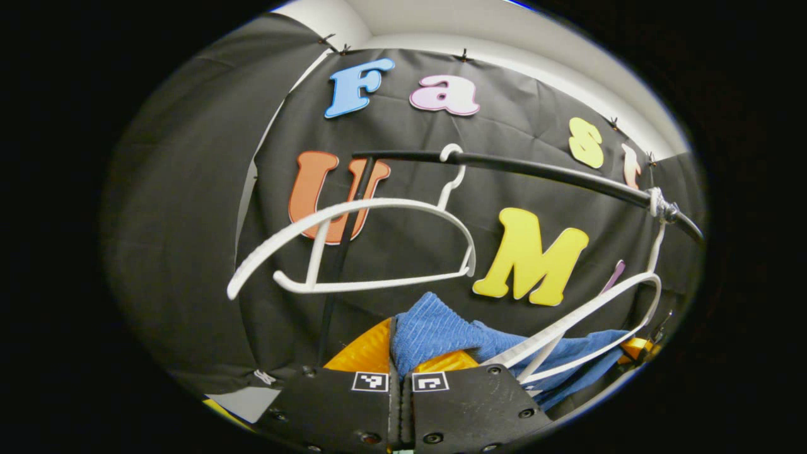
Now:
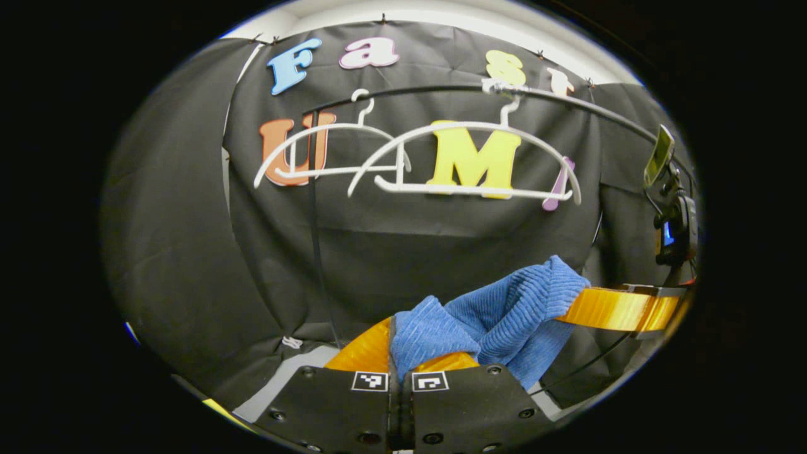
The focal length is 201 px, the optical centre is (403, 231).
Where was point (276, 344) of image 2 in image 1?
[246, 372]
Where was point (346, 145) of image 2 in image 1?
[396, 213]
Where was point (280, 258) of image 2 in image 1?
[278, 307]
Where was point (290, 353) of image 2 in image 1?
[259, 384]
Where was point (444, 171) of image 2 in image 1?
[499, 272]
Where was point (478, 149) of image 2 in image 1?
[543, 249]
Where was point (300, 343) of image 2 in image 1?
[273, 380]
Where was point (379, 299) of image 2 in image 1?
hidden
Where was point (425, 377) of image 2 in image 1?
on the gripper
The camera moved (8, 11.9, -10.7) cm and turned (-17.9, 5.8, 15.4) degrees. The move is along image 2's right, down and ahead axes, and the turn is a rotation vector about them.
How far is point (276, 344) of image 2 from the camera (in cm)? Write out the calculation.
Same point in image 1: (246, 372)
Lens distortion: too large to triangulate
Depth by eye ≈ 84.1 cm
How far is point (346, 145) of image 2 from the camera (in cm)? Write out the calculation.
Same point in image 1: (396, 213)
Lens distortion: too large to triangulate
Depth by eye ≈ 59.2 cm
